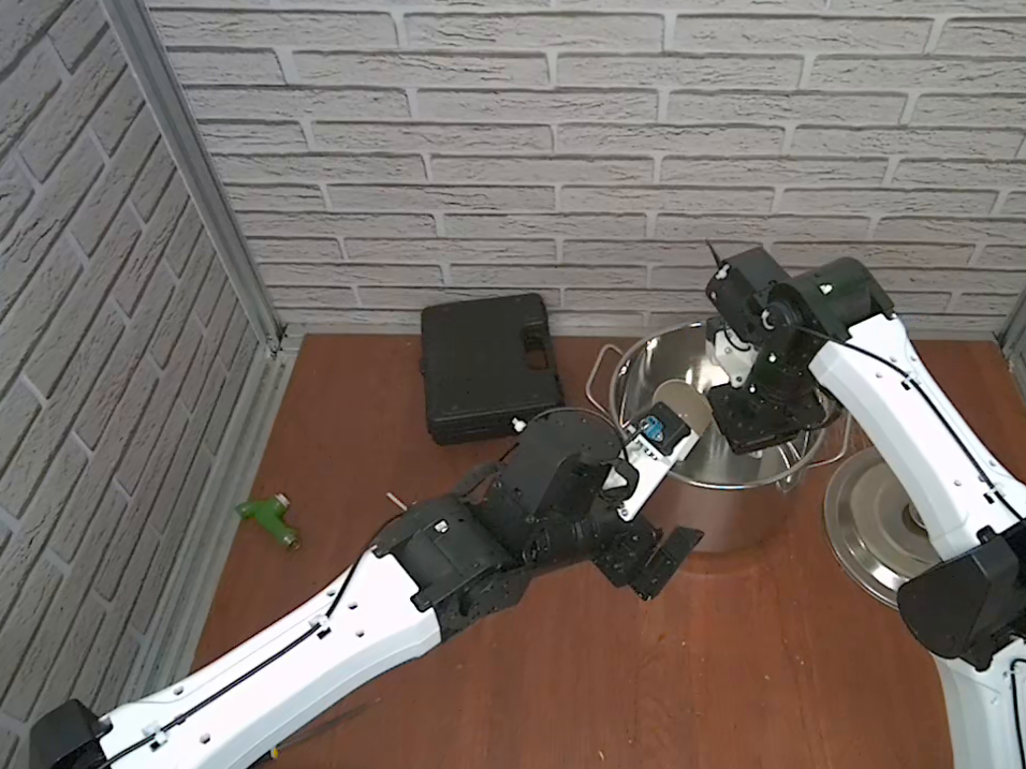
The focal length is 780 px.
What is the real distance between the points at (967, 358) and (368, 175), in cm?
93.8
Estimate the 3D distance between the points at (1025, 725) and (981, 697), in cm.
6.1
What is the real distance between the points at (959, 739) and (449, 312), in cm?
86.2
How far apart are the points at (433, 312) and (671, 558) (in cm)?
69.8
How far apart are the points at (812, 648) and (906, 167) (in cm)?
64.1
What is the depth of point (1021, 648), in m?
0.593
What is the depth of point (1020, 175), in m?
1.054
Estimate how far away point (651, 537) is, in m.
0.612
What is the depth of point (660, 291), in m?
1.210
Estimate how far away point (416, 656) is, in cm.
49.4
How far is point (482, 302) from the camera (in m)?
1.208
